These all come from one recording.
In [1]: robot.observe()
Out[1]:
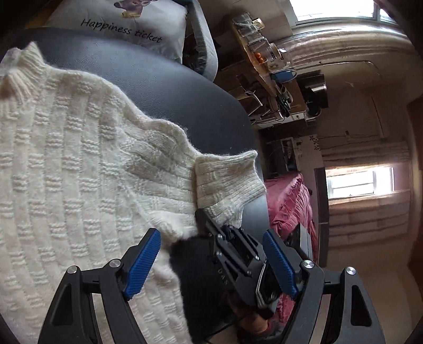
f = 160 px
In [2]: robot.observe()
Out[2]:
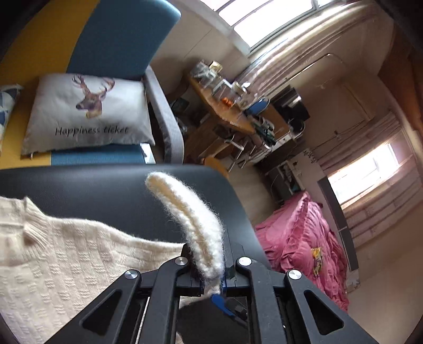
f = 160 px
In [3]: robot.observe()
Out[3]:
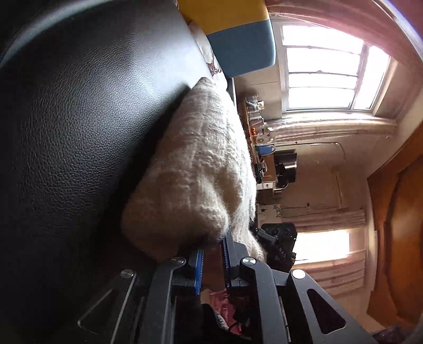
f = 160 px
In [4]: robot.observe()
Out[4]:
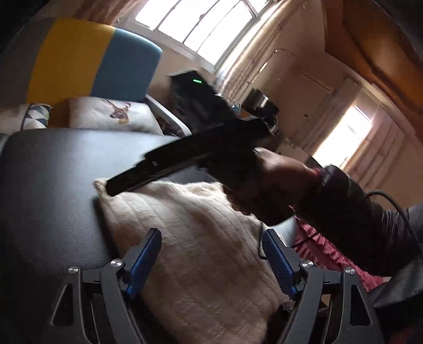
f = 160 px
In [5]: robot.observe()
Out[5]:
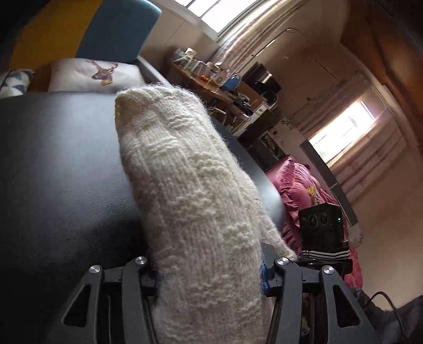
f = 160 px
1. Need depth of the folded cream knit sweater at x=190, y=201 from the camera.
0.075 m
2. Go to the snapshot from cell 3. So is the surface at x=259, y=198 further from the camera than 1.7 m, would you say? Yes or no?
yes
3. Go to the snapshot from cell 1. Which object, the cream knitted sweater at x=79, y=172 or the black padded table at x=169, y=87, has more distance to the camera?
the black padded table
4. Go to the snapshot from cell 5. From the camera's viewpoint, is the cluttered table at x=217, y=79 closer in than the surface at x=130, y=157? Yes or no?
no
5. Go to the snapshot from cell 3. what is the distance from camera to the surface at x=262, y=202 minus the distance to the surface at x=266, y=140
1.372 m
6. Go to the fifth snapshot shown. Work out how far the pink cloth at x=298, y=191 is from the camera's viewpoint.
0.947 m
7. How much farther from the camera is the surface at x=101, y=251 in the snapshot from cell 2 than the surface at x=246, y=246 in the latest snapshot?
0.126 m
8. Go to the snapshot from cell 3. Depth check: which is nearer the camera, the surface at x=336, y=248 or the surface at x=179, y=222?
the surface at x=179, y=222
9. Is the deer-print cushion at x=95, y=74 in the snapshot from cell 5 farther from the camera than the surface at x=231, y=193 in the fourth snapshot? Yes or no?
yes
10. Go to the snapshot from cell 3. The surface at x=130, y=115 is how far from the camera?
0.130 m
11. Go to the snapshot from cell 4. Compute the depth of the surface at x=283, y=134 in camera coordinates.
2.735 m
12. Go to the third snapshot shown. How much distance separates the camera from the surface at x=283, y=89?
1.321 m
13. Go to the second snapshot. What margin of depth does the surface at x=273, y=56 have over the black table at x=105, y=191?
0.656 m
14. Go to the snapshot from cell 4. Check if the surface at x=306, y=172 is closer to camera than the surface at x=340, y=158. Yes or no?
yes
